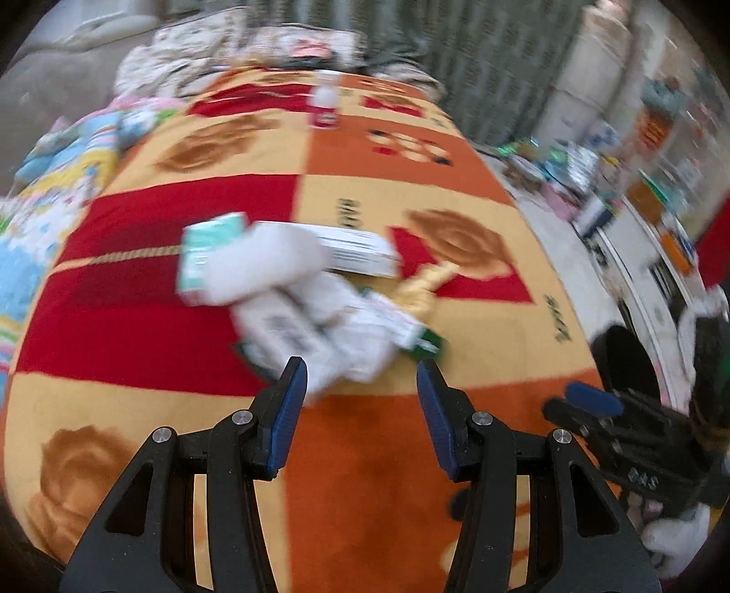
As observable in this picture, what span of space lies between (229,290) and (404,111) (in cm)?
62.4

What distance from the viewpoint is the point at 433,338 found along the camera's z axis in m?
0.20

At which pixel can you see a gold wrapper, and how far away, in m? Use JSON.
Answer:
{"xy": [423, 284], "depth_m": 0.229}

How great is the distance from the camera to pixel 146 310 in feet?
0.60

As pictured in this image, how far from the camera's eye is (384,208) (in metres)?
0.30

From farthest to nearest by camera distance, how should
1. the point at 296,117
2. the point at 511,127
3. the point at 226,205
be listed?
the point at 511,127 → the point at 296,117 → the point at 226,205

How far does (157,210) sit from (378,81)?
0.87 metres

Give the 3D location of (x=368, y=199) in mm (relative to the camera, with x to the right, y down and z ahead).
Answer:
(9, -114, 310)

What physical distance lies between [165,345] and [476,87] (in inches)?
91.80

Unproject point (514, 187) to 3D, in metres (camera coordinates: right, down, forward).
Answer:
(1.027, -0.744, 1.578)

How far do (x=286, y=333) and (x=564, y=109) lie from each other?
250.0 cm

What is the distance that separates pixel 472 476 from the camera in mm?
64

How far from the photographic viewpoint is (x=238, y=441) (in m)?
0.07

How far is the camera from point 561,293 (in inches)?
11.40

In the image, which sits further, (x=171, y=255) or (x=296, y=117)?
(x=296, y=117)

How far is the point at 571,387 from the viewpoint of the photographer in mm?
183

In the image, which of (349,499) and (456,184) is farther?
(456,184)

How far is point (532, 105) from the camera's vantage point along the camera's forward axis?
1584mm
